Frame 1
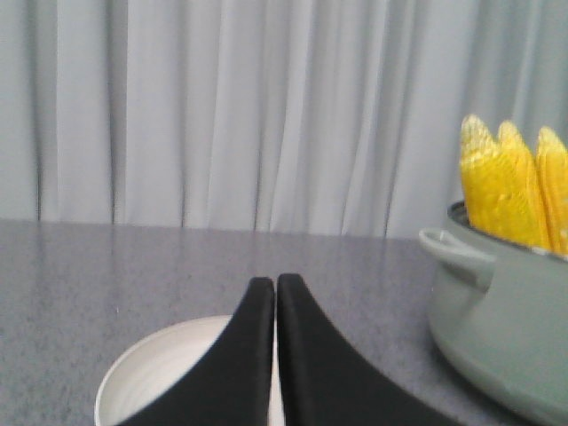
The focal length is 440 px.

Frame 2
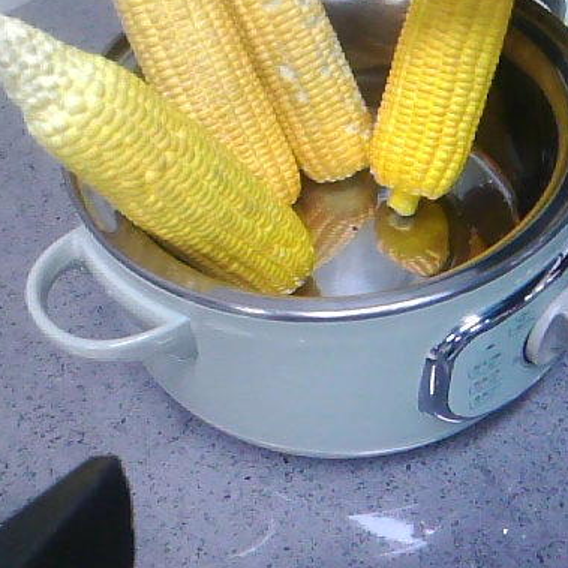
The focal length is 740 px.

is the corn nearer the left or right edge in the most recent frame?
left
